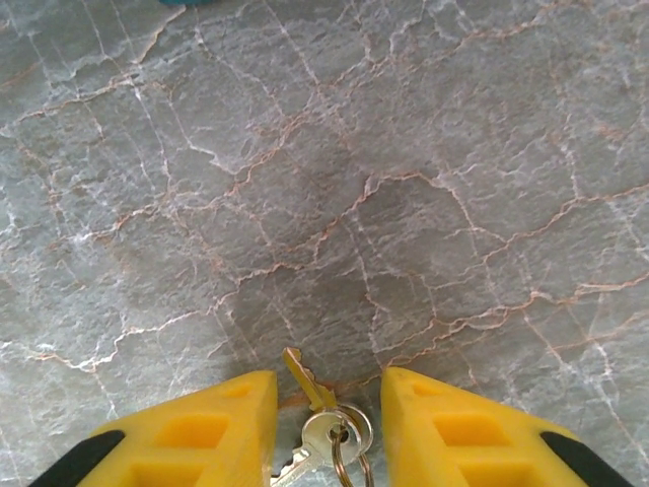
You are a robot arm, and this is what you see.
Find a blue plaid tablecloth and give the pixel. This image doesn't seem to have a blue plaid tablecloth in it.
What's the distance to the keys at (327,434) from the camera position? 0.094 m
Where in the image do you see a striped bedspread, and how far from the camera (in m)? This photo doesn't show any striped bedspread.
Work out how far the point at (149,291) is from the point at (9,141). 0.049 m
